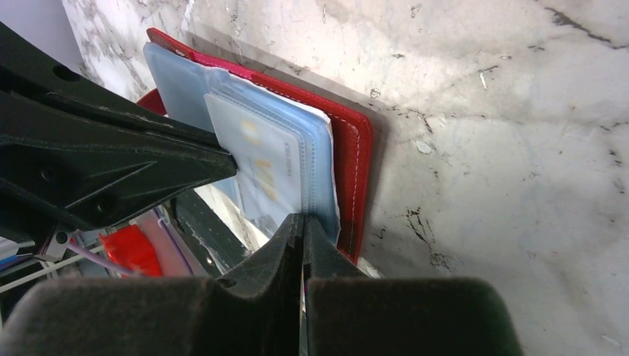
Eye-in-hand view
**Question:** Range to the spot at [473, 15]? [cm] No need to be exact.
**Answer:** 7

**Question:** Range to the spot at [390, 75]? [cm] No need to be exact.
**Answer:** 10

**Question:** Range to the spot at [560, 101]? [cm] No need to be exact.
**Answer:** 7

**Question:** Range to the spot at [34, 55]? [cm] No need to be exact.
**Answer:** 13

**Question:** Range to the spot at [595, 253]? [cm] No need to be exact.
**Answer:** 7

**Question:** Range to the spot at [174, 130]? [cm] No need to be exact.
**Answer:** 15

